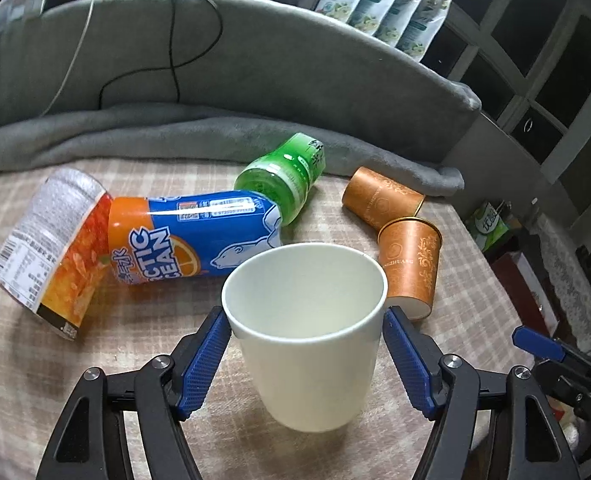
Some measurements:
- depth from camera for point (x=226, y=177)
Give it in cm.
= 28.2
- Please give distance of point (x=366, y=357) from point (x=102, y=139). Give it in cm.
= 32.4
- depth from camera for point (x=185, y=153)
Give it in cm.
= 26.7
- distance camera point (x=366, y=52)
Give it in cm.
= 25.6
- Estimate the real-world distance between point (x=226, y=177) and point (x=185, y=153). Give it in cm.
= 5.7
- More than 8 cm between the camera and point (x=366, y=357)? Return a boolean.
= true
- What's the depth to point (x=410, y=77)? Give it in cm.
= 29.2
